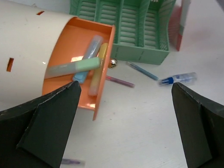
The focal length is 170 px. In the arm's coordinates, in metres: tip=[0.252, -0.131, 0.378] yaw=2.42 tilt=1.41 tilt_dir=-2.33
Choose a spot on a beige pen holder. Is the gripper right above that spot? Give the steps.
Beige pen holder: pixel (31, 43)
Spot straight below the gripper: (99, 137)
Error right in the picture ≈ -0.136 m
Error up in the picture ≈ 0.107 m
Picture right, in the arm's axes = (cos(yaw), sin(yaw)) = (cos(2.42), sin(2.42)) = (-0.751, 0.661)
Picture up, in the arm's axes = (-sin(yaw), cos(yaw)) = (-0.661, -0.751)
Move = error right × picture right + error up × picture up = -0.136 × (-0.751, 0.661) + 0.107 × (-0.661, -0.751) = (0.031, -0.170) m
Goal = tip + move = (0.252, -0.131) + (0.031, -0.170) = (0.283, -0.301) m
Length of the move = √(0.031² + (-0.170)²) = 0.173 m
Lined up (within 0.02 m)? 0.173 ≥ 0.02, so no
